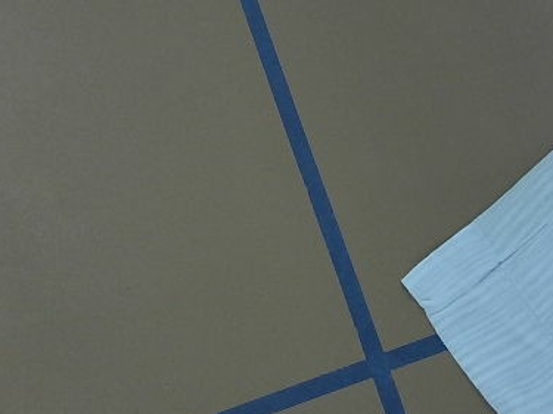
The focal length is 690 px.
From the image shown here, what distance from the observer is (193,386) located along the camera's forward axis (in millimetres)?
374

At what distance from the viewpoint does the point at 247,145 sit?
1.285ft

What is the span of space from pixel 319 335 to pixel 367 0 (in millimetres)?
193

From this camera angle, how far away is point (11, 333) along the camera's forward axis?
1.303ft

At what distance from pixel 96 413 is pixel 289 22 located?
241 mm

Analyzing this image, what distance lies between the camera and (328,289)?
369mm

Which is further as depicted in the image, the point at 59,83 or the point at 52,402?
the point at 59,83

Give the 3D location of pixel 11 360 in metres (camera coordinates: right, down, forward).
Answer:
(-0.144, 0.084, 0.394)

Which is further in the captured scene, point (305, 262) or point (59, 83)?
point (59, 83)

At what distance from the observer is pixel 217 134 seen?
0.40 metres

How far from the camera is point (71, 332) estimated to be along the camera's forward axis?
0.39 m

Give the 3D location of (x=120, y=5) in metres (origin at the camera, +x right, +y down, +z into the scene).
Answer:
(-0.093, -0.121, 0.422)

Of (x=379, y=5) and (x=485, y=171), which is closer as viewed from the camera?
(x=485, y=171)

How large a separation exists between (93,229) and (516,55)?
25.7 centimetres

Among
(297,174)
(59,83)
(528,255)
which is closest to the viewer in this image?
(528,255)

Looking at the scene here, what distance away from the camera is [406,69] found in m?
0.38

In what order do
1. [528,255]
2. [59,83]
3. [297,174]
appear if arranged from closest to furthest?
1. [528,255]
2. [297,174]
3. [59,83]

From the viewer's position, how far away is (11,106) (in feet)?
1.39

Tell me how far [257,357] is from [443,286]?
0.346 feet

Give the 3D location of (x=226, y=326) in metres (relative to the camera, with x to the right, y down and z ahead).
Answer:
(-0.027, 0.064, 0.376)

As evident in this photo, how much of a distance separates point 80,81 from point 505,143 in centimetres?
24.8

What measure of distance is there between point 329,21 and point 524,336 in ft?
0.68

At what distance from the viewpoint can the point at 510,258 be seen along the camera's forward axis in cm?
35.3
